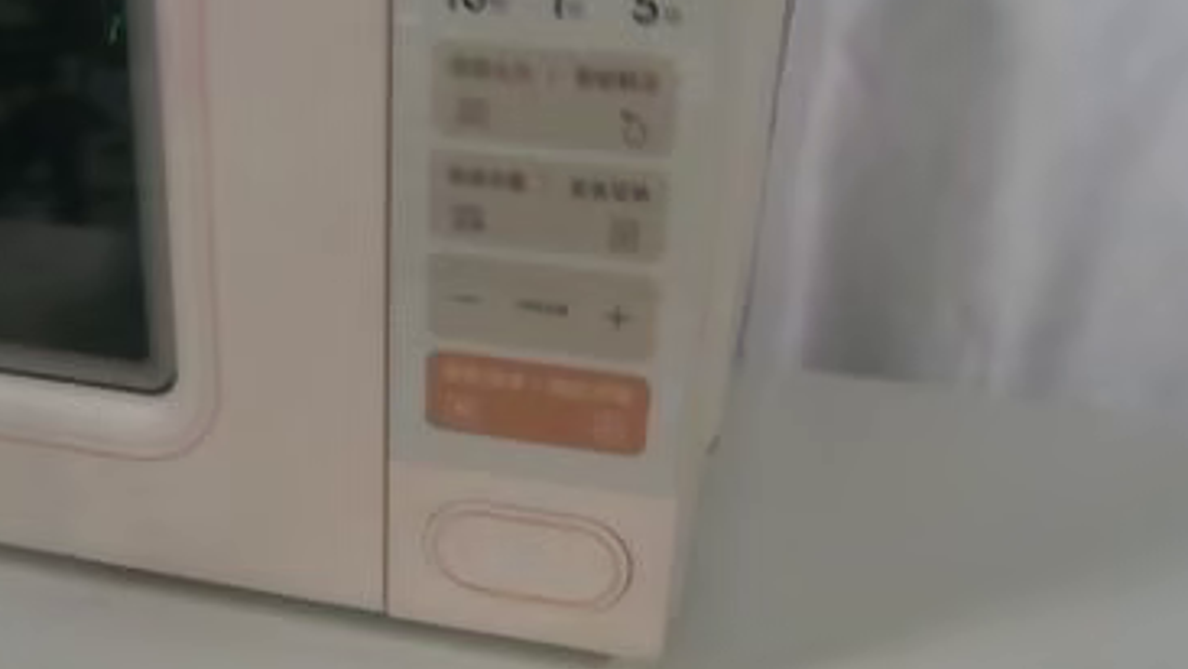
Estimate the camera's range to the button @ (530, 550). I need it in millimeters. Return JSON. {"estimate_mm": 343}
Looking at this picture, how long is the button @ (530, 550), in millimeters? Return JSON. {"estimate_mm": 57}
